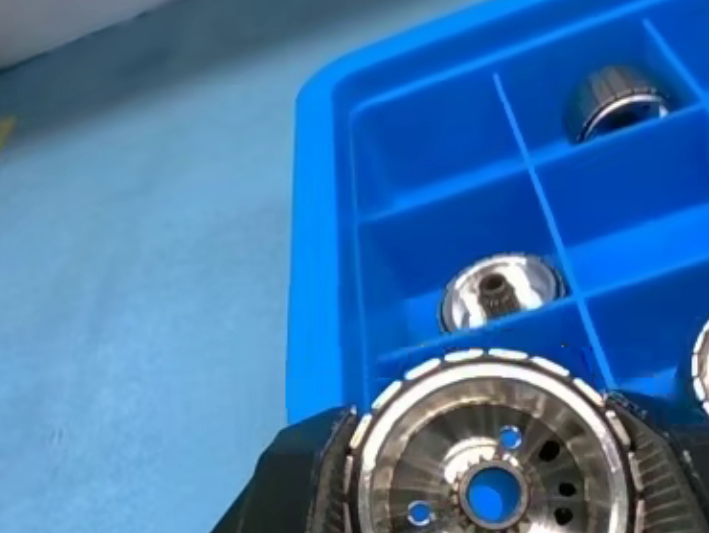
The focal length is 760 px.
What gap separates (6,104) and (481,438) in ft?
1.792

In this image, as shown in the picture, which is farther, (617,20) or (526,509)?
(617,20)

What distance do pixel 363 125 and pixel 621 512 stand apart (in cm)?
18.3

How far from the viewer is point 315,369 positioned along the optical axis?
166mm

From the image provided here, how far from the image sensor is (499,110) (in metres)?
0.246

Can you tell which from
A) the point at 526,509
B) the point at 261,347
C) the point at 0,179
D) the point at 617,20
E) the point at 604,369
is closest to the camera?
the point at 526,509

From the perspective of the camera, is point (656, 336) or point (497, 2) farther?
point (497, 2)

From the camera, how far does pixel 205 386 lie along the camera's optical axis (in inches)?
10.77

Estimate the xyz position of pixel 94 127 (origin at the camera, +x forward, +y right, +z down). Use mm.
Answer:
(475, -156, -83)

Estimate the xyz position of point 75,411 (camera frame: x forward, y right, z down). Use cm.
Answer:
(29.1, -10.5, 5.5)

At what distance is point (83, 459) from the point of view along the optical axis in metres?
0.271

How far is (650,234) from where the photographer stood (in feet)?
0.708

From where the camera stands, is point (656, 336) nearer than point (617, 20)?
Yes

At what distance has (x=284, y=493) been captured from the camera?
7.9 centimetres

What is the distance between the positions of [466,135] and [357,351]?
10.4 centimetres

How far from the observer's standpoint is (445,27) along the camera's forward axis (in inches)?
9.57

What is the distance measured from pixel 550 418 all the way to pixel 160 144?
366mm

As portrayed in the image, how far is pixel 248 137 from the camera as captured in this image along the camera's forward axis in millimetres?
394

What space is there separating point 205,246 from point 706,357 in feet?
0.765

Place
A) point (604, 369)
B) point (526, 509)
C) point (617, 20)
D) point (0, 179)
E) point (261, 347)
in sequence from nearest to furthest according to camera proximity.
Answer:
1. point (526, 509)
2. point (604, 369)
3. point (617, 20)
4. point (261, 347)
5. point (0, 179)

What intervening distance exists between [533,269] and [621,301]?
0.096 feet

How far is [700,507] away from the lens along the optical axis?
0.069m

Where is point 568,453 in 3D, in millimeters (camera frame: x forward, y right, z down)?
(94, 27, 24)
